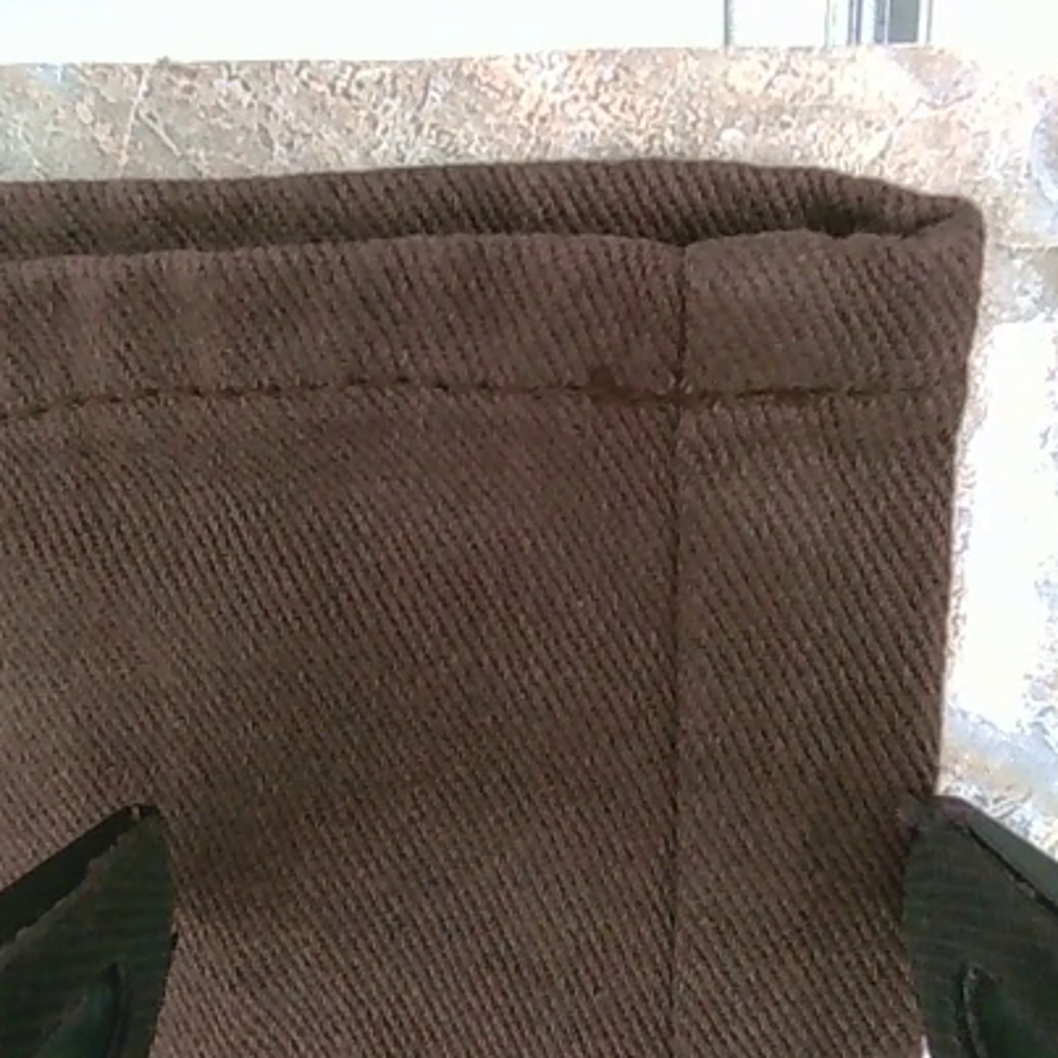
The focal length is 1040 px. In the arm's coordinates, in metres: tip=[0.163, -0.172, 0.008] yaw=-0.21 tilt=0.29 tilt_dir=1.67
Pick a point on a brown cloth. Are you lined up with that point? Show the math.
Brown cloth: at (460, 534)
Spot straight below the gripper: (541, 853)
Error right in the picture ≈ -0.007 m
Error up in the picture ≈ 0.030 m
Picture right, in the arm's axes = (cos(yaw), sin(yaw)) = (cos(-0.21), sin(-0.21)) = (0.978, -0.208)
Picture up, in the arm's axes = (-sin(yaw), cos(yaw)) = (0.208, 0.978)
Move = error right * picture right + error up * picture up = -0.007 * (0.978, -0.208) + 0.030 * (0.208, 0.978) = (-0.001, 0.031) m
Target = tip + move = (0.163, -0.172) + (-0.001, 0.031) = (0.162, -0.141) m
Distance to move = sqrt((-0.001)^2 + 0.031^2) = 0.031 m
Lined up (within 0.02 m)? 0.031 >= 0.02, so no
